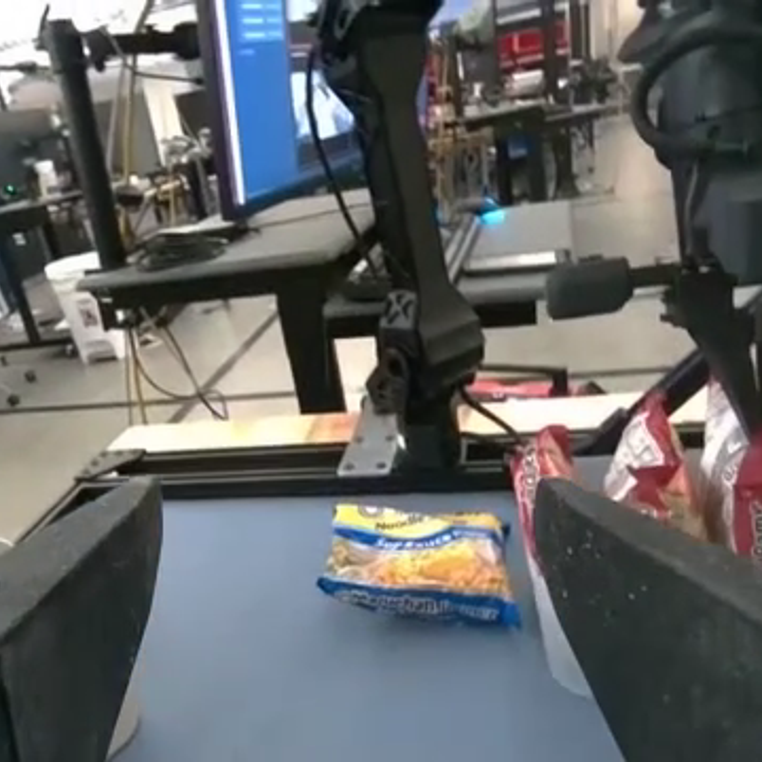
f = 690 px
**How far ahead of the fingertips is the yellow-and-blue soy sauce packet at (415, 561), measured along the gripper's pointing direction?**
30.5 centimetres

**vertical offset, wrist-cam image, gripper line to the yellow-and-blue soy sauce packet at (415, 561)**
down 21.7 centimetres

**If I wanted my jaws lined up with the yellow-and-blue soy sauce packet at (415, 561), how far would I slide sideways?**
right 7.7 centimetres

